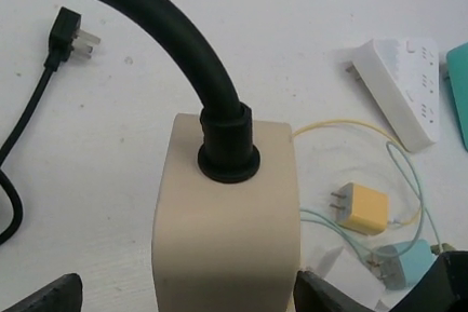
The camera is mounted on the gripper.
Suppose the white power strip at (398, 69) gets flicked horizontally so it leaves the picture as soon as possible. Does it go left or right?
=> right
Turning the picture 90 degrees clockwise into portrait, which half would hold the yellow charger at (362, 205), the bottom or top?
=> bottom
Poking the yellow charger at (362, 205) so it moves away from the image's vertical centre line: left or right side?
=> left
